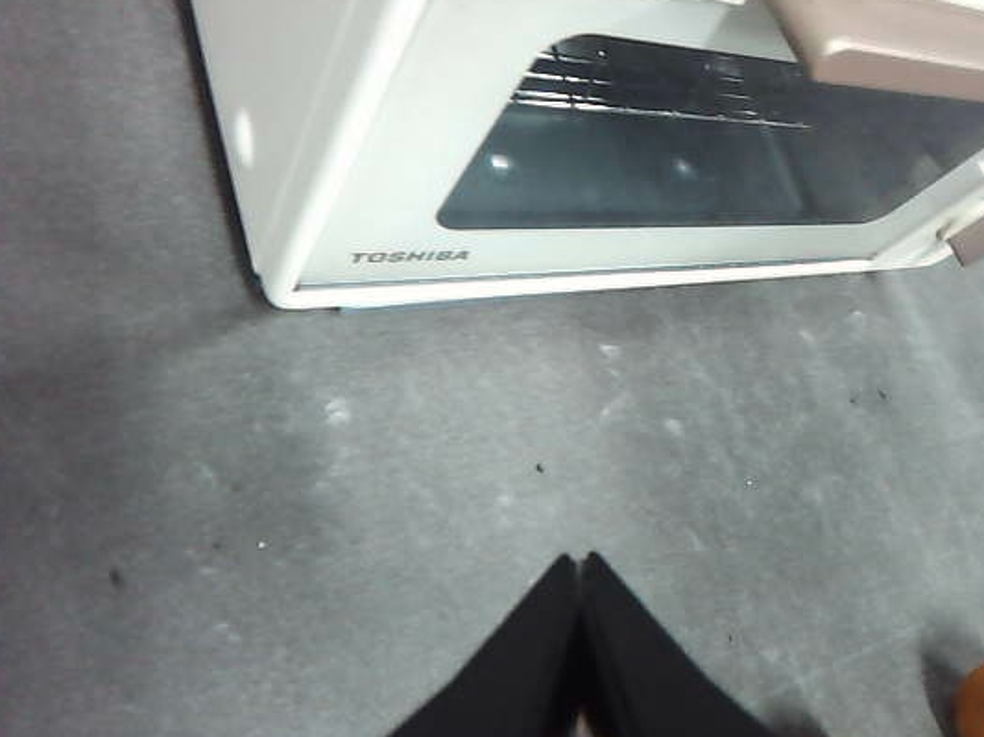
The sideways correction needed to align the end effector with the oven at pixel (475,113) is 28 millimeters to the left.
Relative to where the jaws point in the wrist view, the oven at pixel (475,113) is 58 millimeters up.
The oven at pixel (475,113) lies ahead of the gripper tips, along the gripper axis, by 117 millimeters.
